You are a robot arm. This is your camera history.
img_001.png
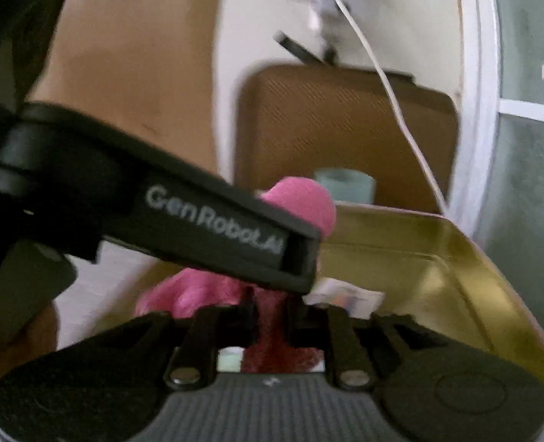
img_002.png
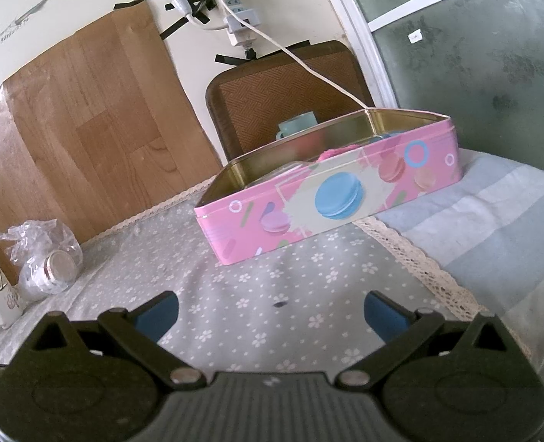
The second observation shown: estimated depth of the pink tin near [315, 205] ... 26.6 cm.
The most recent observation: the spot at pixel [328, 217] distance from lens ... 27.0 cm.
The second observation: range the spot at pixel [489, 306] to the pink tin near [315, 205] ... 17.6 cm.
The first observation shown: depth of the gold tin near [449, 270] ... 30.1 cm.
